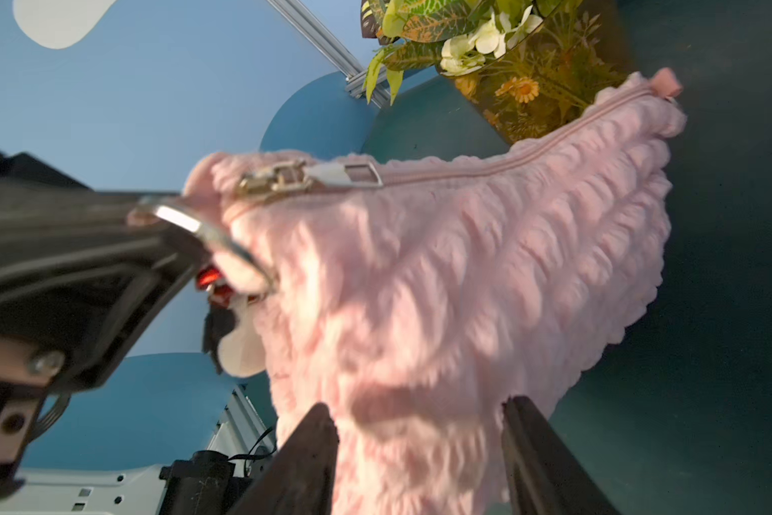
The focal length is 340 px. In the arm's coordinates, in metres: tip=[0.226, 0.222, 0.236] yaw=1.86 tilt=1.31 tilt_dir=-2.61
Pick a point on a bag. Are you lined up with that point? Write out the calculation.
Bag: at (538, 234)
Going straight down, the gripper lands at: (478, 445)
Error right in the image ≈ 0.036 m
Error up in the image ≈ 0.075 m
Image right, in the arm's axes = (cos(yaw), sin(yaw)) = (cos(1.86), sin(1.86)) = (-0.285, 0.958)
Image up, in the arm's axes = (-sin(yaw), cos(yaw)) = (-0.958, -0.285)
Move = error right × image right + error up × image up = 0.036 × (-0.285, 0.958) + 0.075 × (-0.958, -0.285) = (-0.082, 0.013) m
Goal = tip + move = (0.226, 0.222) + (-0.082, 0.013) = (0.144, 0.235) m
Distance to move = √((-0.082)² + 0.013²) = 0.083 m
Lined up (within 0.02 m)? 0.083 ≥ 0.02, so no
